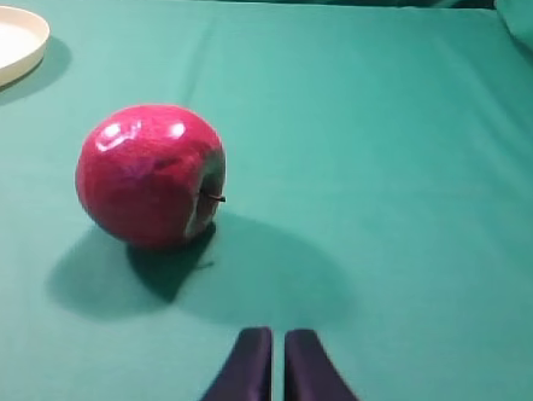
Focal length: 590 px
Now find how far the apple at x=150, y=175 is from the green counter at x=432, y=227.
A. 17.4cm B. 37.4cm
Answer: A
Estimate how far from the lens the apple at x=150, y=175 is.
A. 15.4cm B. 57.2cm C. 110.2cm D. 29.7cm
Answer: D
how wide the apple at x=150, y=175 is?
A. 15.5cm B. 7.9cm C. 59.8cm D. 30.4cm
Answer: B
What depth would a depth sensor at the camera report for the green counter at x=432, y=227?
A. 16.9cm B. 7.8cm C. 36.4cm D. 78.4cm
Answer: C
